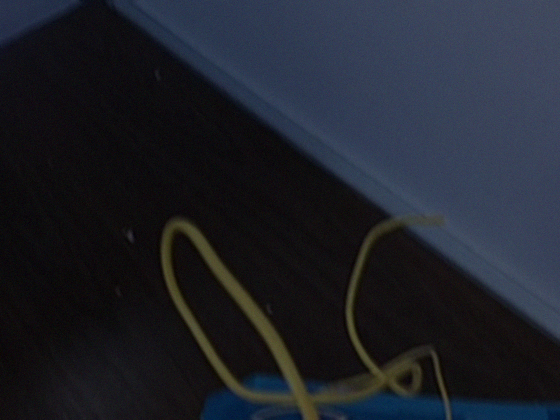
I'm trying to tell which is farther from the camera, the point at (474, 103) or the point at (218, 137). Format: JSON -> {"result": "point at (218, 137)"}
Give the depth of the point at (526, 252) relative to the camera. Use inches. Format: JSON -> {"result_in": 18.3}
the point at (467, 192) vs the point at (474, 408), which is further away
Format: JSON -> {"result": "point at (467, 192)"}
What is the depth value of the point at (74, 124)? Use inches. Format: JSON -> {"result_in": 23.6}
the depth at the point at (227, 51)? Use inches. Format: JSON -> {"result_in": 25.5}
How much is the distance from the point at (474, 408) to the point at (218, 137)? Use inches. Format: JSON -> {"result_in": 14.5}
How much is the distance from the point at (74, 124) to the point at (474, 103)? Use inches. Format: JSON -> {"result_in": 15.6}
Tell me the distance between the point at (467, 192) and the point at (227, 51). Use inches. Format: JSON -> {"result_in": 12.3}
